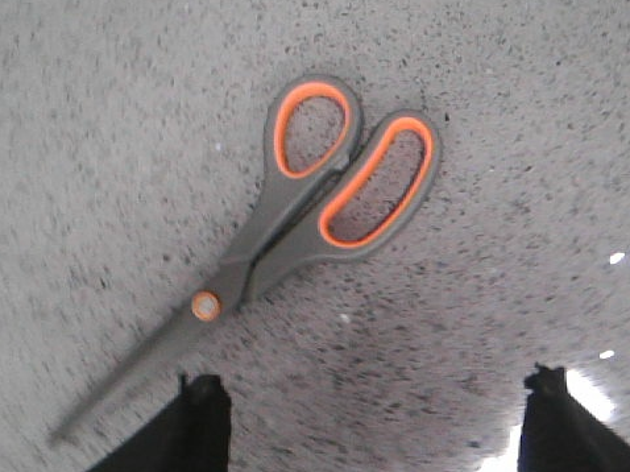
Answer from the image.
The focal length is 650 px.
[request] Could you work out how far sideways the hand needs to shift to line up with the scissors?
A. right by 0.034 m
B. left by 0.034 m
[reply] B.
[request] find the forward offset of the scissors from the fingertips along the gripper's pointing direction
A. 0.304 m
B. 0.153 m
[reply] B.
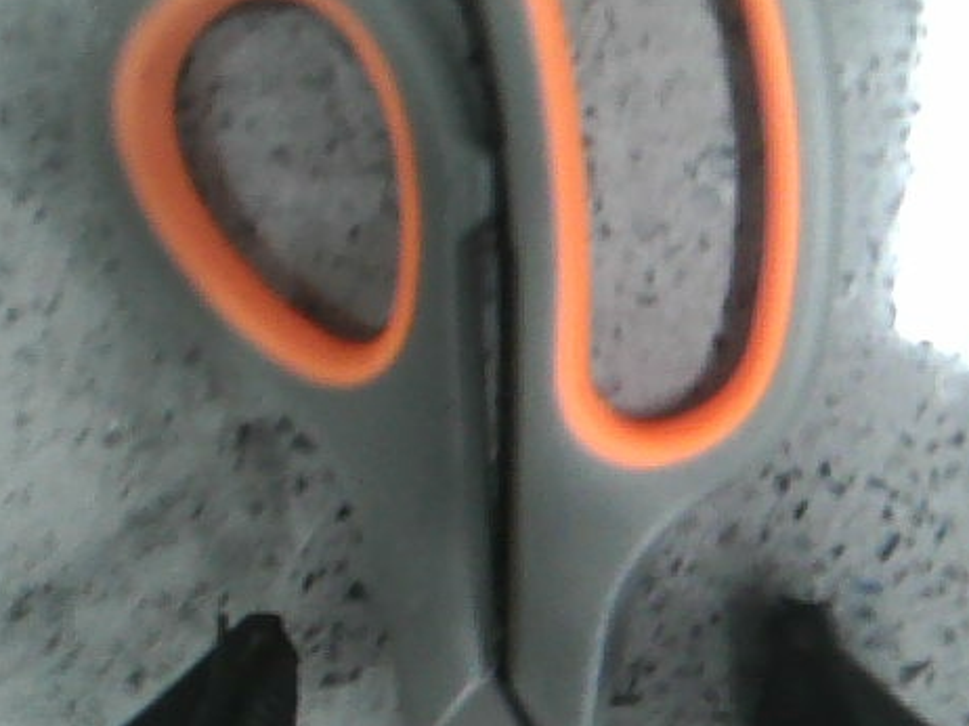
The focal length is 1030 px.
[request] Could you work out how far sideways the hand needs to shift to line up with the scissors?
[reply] Left by 0.002 m.
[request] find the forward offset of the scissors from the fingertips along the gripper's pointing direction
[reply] 0.007 m.
